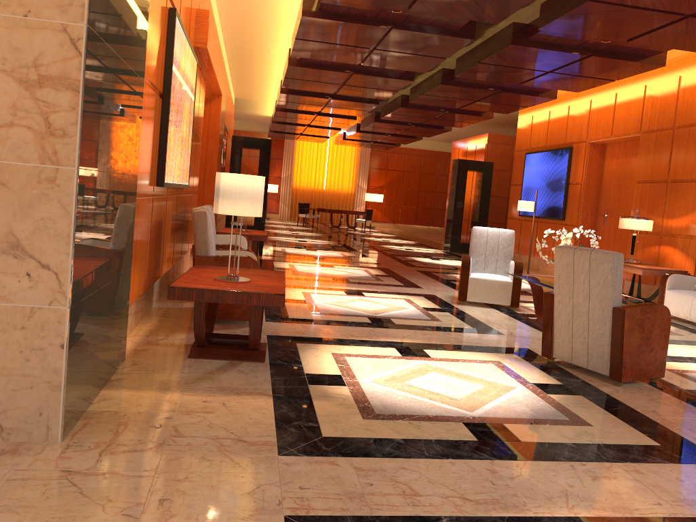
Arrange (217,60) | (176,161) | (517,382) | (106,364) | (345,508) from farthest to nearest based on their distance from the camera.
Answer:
(217,60)
(176,161)
(517,382)
(106,364)
(345,508)

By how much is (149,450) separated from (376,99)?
11370mm

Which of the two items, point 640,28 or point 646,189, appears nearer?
point 640,28

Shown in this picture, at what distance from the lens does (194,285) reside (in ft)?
12.7

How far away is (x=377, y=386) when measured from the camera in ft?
12.7

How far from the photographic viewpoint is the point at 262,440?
2.88 m

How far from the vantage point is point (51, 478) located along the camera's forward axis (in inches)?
92.5

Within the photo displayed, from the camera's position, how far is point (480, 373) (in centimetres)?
441

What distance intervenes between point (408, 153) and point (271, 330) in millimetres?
23177

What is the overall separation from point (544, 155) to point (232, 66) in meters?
7.73

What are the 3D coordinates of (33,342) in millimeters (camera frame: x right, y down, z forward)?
(-1343, 347, 2598)

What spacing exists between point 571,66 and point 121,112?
22.7ft

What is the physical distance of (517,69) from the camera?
8730 millimetres

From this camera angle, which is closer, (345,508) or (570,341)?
(345,508)

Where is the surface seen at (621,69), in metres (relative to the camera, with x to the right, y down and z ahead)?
(3.77, -2.64, 8.24)

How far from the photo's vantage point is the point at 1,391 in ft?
8.53

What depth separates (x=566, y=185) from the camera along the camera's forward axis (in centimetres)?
1185

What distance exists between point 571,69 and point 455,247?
8.07 m

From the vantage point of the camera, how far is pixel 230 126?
17.6m

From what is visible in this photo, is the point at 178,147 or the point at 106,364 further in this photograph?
the point at 178,147

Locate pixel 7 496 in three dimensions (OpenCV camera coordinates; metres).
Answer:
(-1.22, 0.84, 2.20)

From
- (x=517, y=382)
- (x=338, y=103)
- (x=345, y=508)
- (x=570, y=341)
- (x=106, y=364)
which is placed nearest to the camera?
(x=345, y=508)

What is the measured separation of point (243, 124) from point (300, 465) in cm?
2488
